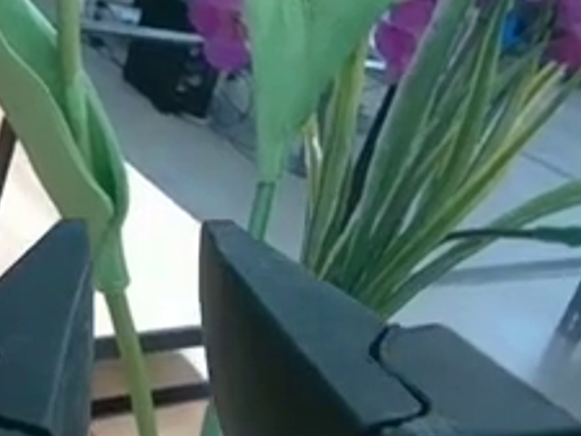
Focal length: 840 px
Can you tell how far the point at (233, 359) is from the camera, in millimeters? 93
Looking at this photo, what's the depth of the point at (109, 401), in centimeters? 39.9
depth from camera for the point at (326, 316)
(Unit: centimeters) 8.1
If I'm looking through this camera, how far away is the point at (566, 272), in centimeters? 353.6
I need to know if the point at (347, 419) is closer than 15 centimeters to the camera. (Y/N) Y
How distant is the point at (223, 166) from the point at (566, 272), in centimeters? 135.8
